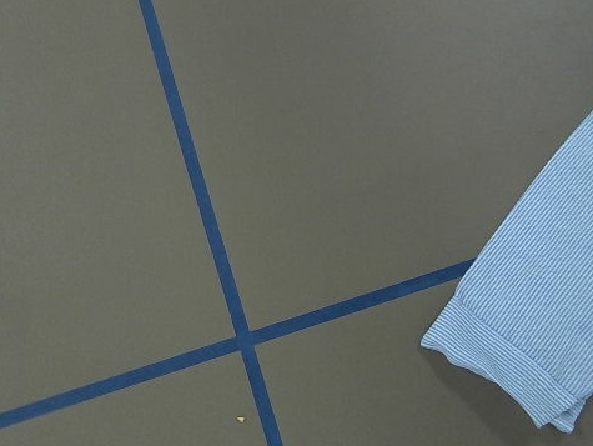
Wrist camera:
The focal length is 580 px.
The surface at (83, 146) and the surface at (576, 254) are 14.5 inches apart.
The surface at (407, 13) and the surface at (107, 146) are 9.9 inches apart.
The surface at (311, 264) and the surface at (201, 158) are 4.5 inches apart.
